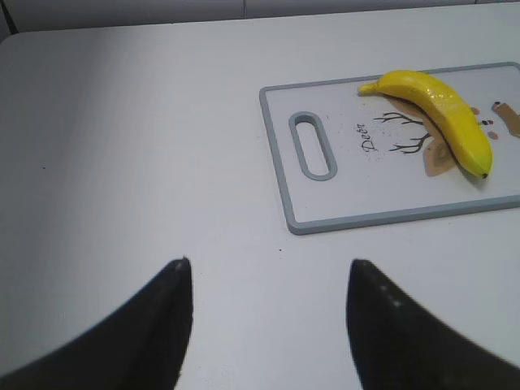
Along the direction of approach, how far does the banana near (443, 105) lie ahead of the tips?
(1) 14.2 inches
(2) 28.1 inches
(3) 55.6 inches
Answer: (1)
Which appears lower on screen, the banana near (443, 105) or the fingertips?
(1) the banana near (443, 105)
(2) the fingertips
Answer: (2)
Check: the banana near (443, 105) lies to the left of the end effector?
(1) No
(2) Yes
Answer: (1)
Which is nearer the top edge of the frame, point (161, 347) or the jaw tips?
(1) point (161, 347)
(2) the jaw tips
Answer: (2)
